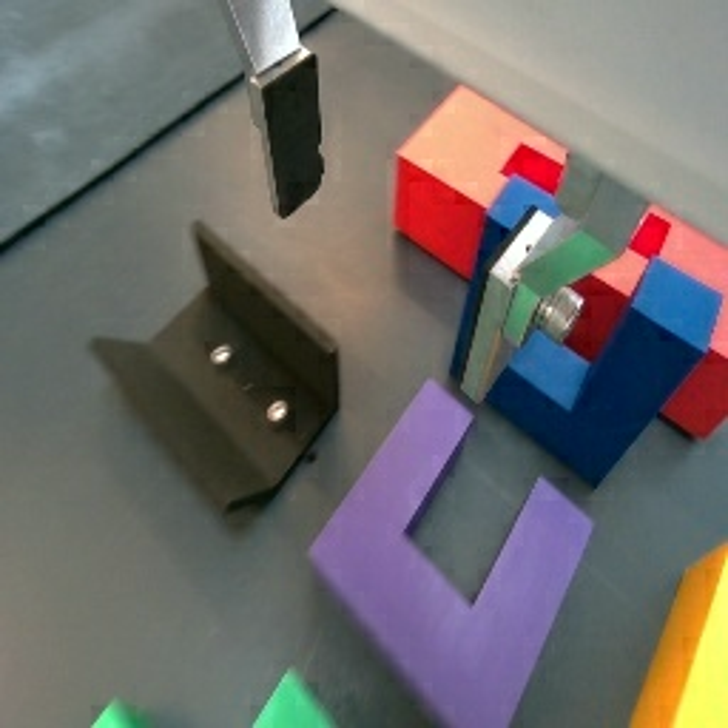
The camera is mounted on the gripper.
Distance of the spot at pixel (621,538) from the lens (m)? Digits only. 0.243
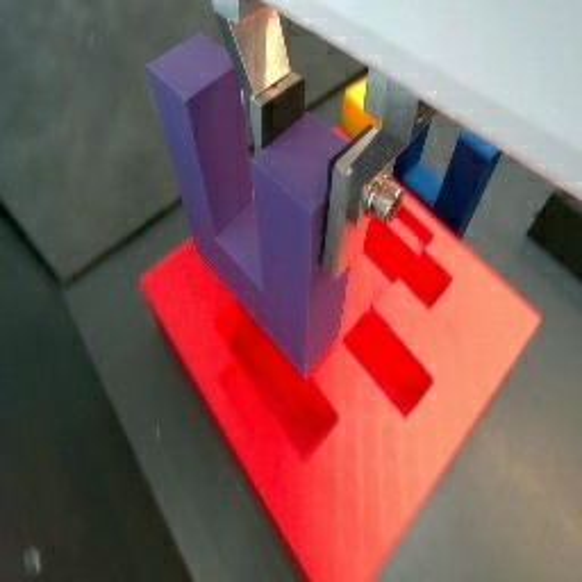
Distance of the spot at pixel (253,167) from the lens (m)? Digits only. 0.133
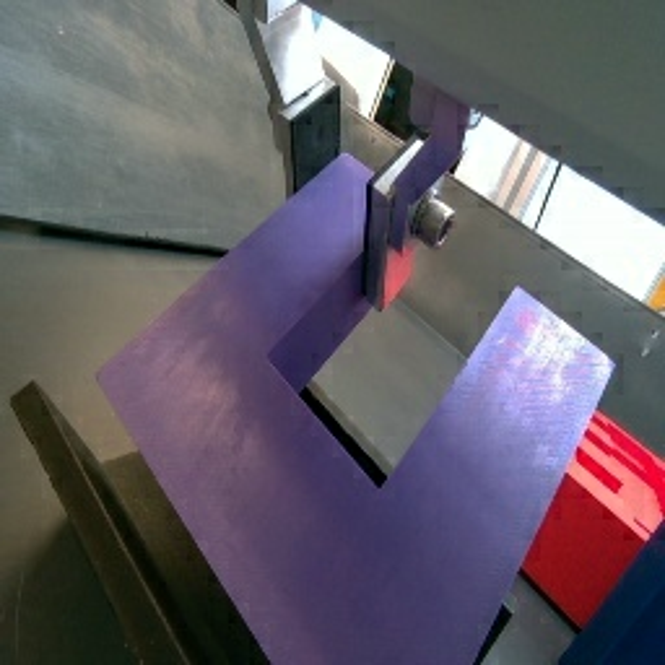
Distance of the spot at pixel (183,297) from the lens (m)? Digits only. 0.177
